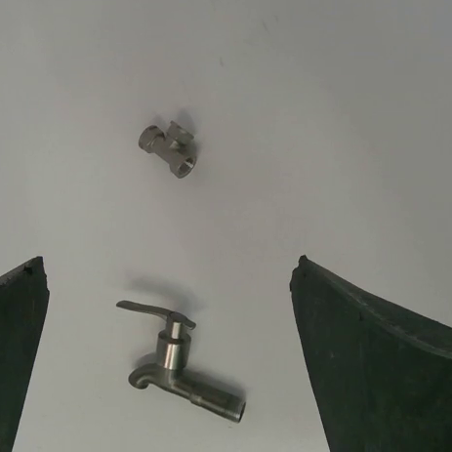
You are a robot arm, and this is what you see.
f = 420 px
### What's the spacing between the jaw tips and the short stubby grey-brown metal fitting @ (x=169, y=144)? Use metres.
~0.254 metres

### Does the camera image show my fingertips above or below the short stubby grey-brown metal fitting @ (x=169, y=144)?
below

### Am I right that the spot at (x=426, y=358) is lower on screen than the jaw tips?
yes

